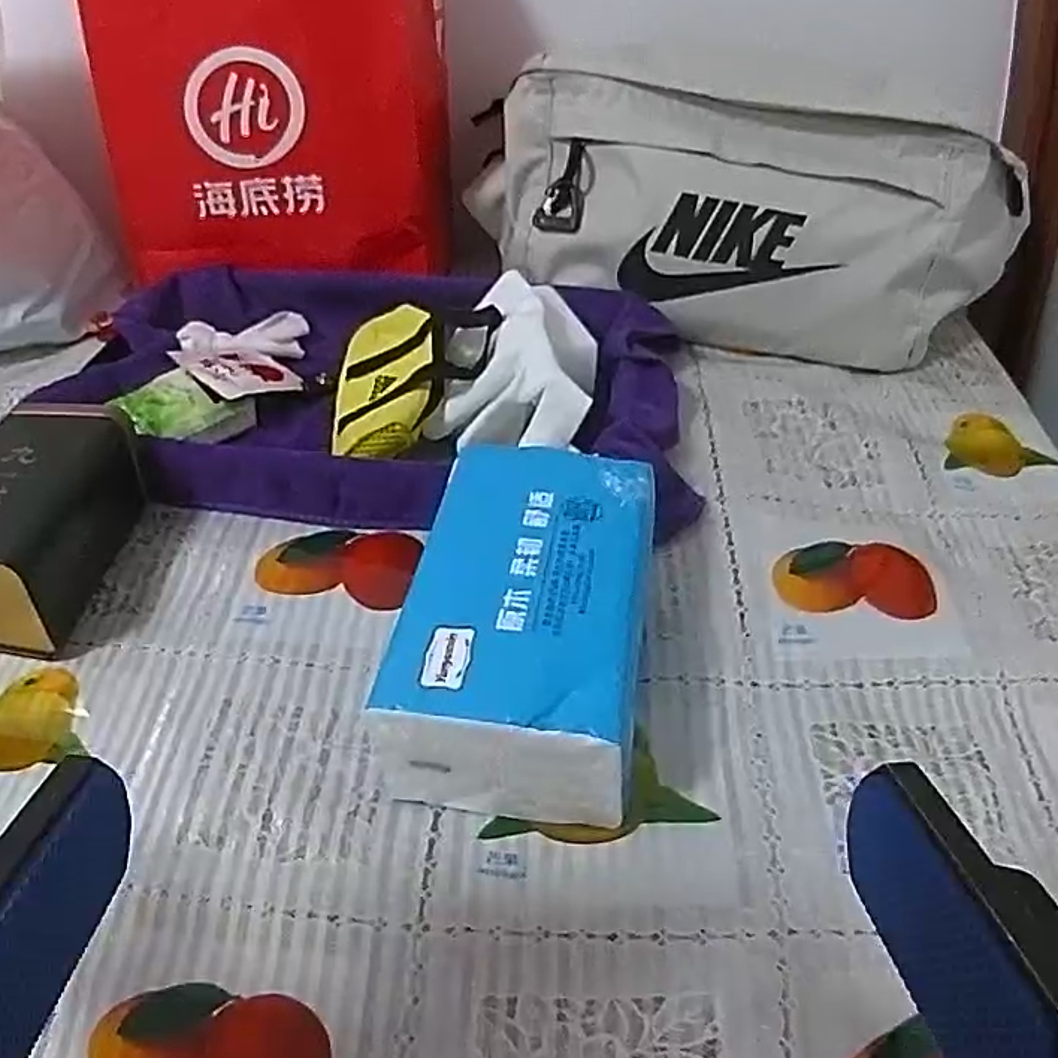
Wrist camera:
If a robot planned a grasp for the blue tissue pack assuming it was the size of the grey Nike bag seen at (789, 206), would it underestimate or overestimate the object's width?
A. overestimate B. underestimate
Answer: A
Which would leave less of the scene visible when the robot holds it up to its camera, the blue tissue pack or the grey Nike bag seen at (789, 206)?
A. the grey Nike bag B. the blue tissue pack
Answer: A
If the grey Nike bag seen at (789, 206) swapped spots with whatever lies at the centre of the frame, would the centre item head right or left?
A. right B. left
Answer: A
